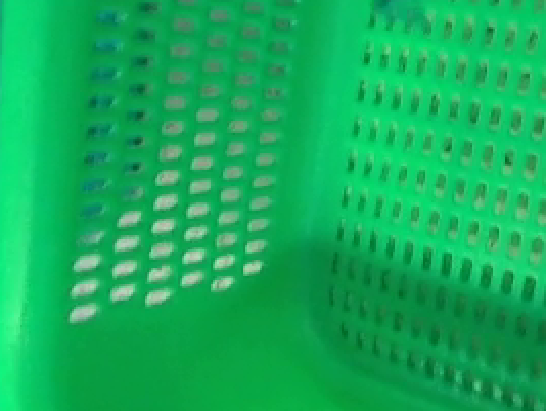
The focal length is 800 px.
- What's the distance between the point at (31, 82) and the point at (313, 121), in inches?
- 3.5 inches
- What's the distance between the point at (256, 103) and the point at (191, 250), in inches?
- 1.9 inches
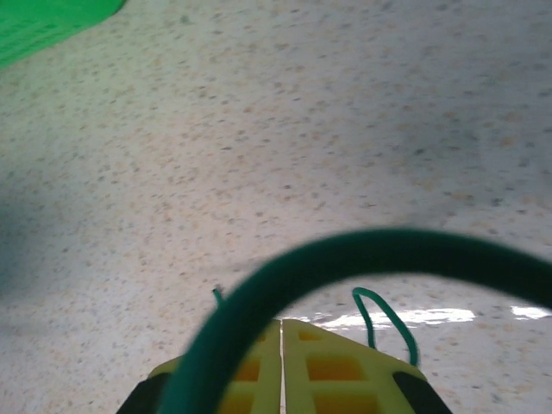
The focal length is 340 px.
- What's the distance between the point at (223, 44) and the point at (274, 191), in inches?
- 3.0 inches
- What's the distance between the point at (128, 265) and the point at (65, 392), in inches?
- 6.0 inches
